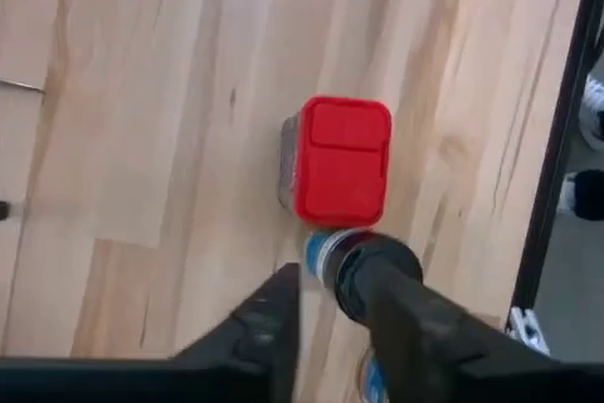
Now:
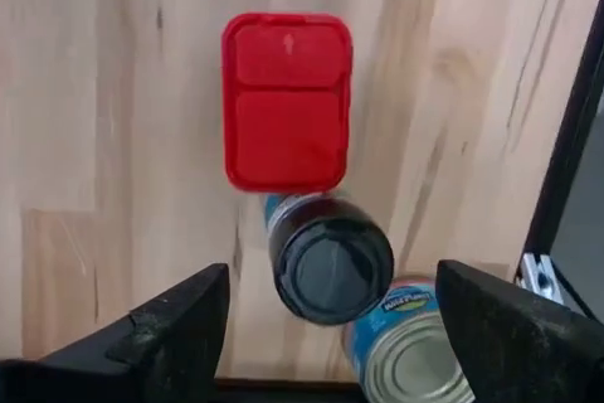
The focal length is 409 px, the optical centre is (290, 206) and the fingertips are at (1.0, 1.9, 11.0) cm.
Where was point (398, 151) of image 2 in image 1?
[409, 212]
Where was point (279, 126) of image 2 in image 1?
[339, 174]
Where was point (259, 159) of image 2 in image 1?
[324, 198]
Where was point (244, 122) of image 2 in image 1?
[314, 170]
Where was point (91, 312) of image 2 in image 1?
[138, 334]
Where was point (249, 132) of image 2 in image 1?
[317, 178]
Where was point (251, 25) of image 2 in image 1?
[325, 104]
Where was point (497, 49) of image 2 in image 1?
[484, 139]
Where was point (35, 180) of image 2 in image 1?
[113, 215]
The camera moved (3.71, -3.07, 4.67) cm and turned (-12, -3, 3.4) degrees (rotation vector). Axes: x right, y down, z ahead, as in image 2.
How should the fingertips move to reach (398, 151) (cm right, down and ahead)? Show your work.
In image 1: (409, 212)
Lens distortion: small
Without the rotation = (409, 212) rotated by (12, 3, -3.4) degrees = (433, 117)
Disparity in x = 433 - 398 = 35 px
Pixels from centre = 433 - 290 = 143 px
Depth = (focal length * move right - pixels from centre * move ahead) / disparity = (409 * 3.71 - 143 * 4.67) / 35 = (1517.39 - 667.81) / 35 = 849.58 / 35 = 24.3 cm
Right of the camera = (x - centre x) * depth / focal length = (398 - 290) * 24.3 / 409 = 6.4 cm
Down from the camera = (y - centre y) * depth / focal length = (151 - 206) * 24.3 / 409 = -3.3 cm
From the fingertips = (right, down, depth) - fingertips = (6.4, -3.3, 24.3) - (1.0, 1.9, 11.0) = (5.4, -5.2, 13.3) cm
Would the fingertips close on that exact spot? no
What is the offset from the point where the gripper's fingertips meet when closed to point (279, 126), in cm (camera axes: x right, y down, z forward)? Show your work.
In image 1: (339, 174)
Lens distortion: small
Without the rotation = (339, 174) rotated by (12, 3, -3.4) degrees = (359, 81)
Disparity in x = 359 - 279 = 80 px
Pixels from centre = 359 - 290 = 69 px
Depth = (focal length * move right - pixels from centre * move ahead) / disparity = (409 * 3.71 - 69 * 4.67) / 80 = (1517.39 - 322.23) / 80 = 1195.16 / 80 = 14.9 cm
Right of the camera = (x - centre x) * depth / focal length = (279 - 290) * 14.9 / 409 = -0.4 cm
Down from the camera = (y - centre y) * depth / focal length = (126 - 206) * 14.9 / 409 = -2.9 cm
From the fingertips = (right, down, depth) - fingertips = (-0.4, -2.9, 14.9) - (1.0, 1.9, 11.0) = (-1.4, -4.8, 3.9) cm
Would the fingertips close on that exact spot? no
